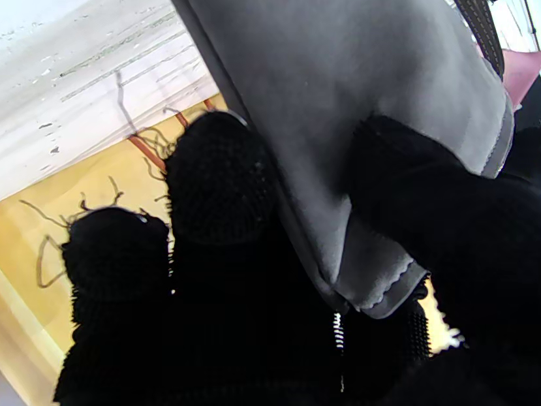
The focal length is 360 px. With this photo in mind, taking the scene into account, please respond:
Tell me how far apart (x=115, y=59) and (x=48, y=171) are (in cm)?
26.4

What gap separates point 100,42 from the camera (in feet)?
0.808

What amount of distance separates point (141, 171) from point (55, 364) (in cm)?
27.8

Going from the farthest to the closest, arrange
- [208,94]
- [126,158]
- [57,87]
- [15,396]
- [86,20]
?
1. [208,94]
2. [126,158]
3. [15,396]
4. [57,87]
5. [86,20]

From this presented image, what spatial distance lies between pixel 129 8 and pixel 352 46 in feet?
0.602

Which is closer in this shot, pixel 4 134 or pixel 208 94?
pixel 4 134

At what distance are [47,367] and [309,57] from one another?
0.501 meters

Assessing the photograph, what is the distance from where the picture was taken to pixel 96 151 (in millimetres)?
520

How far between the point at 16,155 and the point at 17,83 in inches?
5.84

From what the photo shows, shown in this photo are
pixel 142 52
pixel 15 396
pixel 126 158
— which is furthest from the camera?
pixel 126 158

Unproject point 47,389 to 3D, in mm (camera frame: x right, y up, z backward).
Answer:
(-266, -223, -434)

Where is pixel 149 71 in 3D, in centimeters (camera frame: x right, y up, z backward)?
(-11.6, 12.7, -35.0)

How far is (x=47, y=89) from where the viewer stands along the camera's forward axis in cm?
26.5

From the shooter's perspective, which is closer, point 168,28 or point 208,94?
point 168,28

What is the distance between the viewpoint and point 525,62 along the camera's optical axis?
34.6cm

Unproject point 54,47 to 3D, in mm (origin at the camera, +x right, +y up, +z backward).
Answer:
(-129, 93, -218)

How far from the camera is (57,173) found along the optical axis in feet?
1.659

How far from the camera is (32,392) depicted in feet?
1.401

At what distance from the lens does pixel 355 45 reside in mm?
103

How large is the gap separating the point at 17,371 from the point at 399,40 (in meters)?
0.523

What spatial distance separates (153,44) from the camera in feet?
0.977

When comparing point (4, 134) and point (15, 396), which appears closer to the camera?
point (4, 134)

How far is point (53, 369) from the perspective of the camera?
0.441 metres
